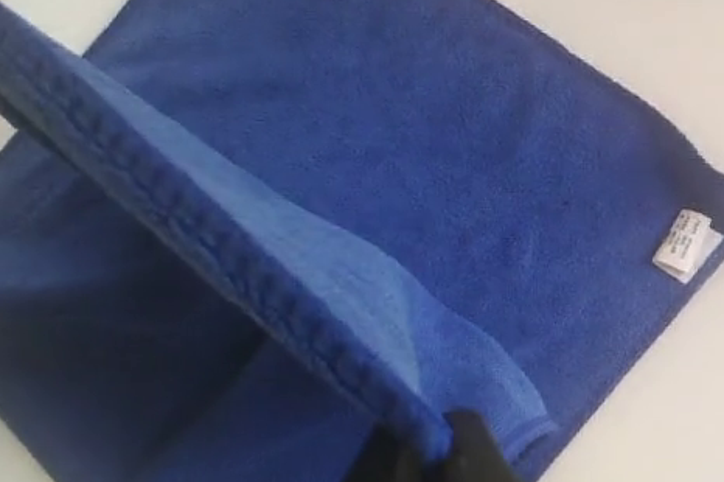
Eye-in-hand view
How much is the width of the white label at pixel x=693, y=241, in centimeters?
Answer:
1.9 cm
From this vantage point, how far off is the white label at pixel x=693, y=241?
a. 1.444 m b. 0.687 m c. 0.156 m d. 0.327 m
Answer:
d.
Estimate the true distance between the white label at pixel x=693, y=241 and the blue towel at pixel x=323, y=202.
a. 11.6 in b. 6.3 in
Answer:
b.
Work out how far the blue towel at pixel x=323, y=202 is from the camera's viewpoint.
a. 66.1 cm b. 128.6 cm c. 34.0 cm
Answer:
c.
